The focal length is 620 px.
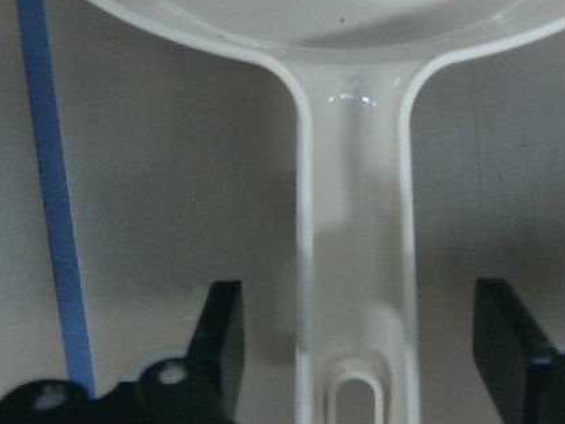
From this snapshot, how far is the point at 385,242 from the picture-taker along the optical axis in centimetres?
15.6

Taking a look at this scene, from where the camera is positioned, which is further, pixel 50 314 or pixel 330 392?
pixel 50 314

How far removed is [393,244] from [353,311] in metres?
0.02

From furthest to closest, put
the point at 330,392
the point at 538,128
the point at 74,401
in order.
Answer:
1. the point at 538,128
2. the point at 330,392
3. the point at 74,401

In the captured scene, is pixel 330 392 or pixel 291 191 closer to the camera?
pixel 330 392

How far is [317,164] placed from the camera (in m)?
0.16

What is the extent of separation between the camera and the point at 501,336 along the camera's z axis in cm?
13.4

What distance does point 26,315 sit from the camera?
0.785 feet

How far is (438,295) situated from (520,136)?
0.222ft

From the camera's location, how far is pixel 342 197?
15.7 centimetres

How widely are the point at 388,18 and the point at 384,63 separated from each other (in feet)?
0.18

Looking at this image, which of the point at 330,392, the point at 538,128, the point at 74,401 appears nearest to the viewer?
the point at 74,401

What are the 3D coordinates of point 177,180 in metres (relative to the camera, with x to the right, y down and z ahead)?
(-0.039, -0.012, 0.235)

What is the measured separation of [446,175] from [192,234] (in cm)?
9.8

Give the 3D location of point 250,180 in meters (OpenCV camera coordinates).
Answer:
(-0.012, -0.012, 0.234)

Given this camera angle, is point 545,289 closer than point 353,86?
No

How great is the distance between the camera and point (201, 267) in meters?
0.24

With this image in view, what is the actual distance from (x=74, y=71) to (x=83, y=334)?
9.9 cm

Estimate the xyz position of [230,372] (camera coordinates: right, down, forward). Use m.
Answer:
(-0.011, 0.033, 0.130)

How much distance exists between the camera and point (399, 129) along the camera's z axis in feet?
0.51

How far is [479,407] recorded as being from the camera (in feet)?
0.77

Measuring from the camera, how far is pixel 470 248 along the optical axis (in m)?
0.23

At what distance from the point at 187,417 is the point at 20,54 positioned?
183 mm
